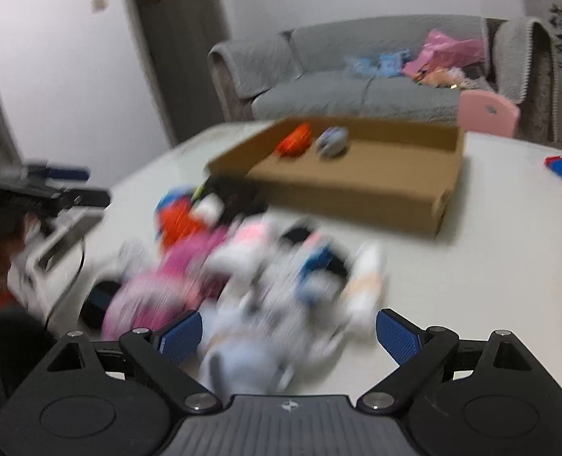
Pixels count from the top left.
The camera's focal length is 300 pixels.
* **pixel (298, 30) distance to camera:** 62.5 in
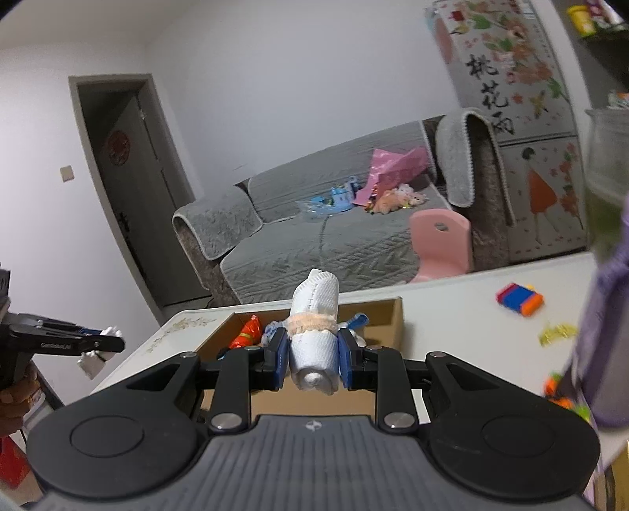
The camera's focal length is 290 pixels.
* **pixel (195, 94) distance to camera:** 68.7 in
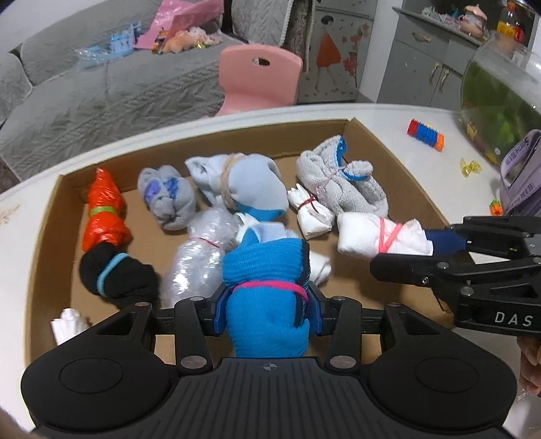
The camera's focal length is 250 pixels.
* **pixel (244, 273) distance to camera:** 4.8 in
